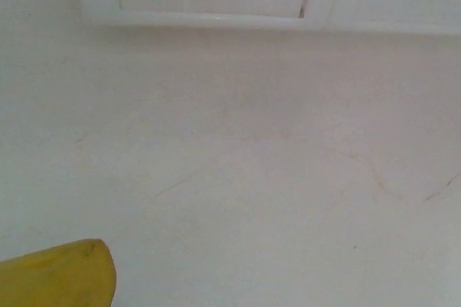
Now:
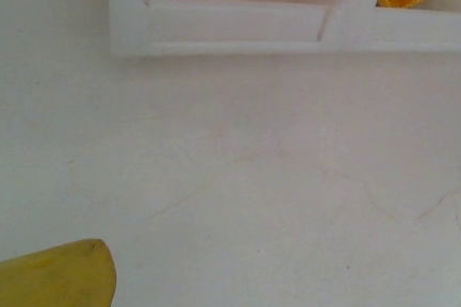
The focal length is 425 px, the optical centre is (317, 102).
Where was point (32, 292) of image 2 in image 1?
on the gripper
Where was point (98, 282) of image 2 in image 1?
on the gripper
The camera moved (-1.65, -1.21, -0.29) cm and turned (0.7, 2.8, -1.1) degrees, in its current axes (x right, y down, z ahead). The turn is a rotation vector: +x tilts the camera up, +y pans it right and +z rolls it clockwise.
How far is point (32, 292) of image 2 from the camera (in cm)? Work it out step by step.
Same point in image 1: it moves with the camera, so can't triangulate
Depth ~ 7.0 cm
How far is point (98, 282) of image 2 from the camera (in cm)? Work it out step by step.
Same point in image 1: it moves with the camera, so can't triangulate
Depth ~ 8.9 cm
